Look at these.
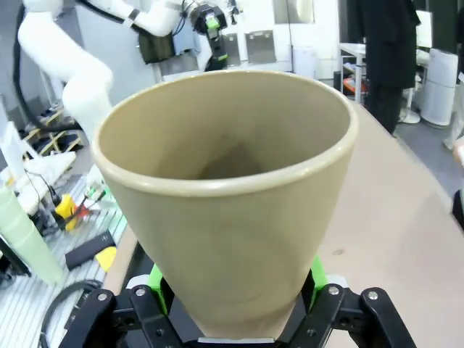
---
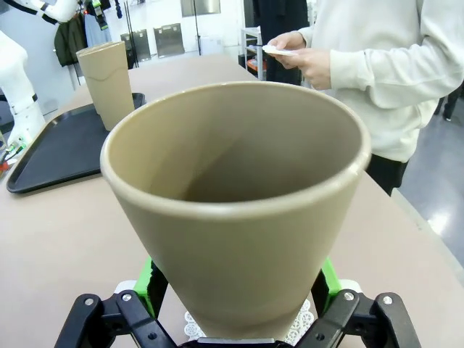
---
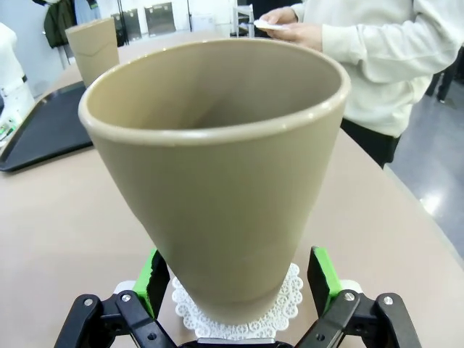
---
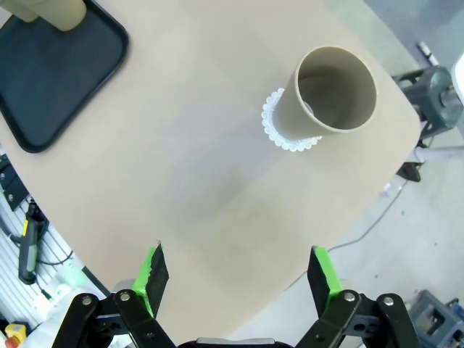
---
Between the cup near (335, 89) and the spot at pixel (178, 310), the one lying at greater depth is the spot at pixel (178, 310).
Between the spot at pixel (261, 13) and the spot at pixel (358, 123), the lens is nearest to the spot at pixel (358, 123).
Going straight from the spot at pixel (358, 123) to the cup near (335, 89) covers 3.1 inches.
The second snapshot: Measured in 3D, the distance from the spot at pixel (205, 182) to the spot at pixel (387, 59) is 17.3 inches.
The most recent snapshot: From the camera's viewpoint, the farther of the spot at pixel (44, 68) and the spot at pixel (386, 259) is the spot at pixel (386, 259).
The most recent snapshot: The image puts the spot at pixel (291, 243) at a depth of 15.1 inches.
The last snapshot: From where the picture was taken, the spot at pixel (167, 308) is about 14.9 inches away.
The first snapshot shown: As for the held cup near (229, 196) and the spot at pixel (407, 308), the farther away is the spot at pixel (407, 308).
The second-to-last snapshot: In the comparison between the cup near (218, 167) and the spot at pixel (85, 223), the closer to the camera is the cup near (218, 167).
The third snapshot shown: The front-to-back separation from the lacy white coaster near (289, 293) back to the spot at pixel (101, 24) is 6.2 inches.
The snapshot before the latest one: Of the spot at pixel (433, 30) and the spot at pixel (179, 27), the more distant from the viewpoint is the spot at pixel (179, 27).
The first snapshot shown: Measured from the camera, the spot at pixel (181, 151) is 4.6 inches away.
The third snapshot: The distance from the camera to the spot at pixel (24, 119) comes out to 17.6 inches.
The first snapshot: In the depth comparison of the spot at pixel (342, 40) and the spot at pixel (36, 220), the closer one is the spot at pixel (36, 220).
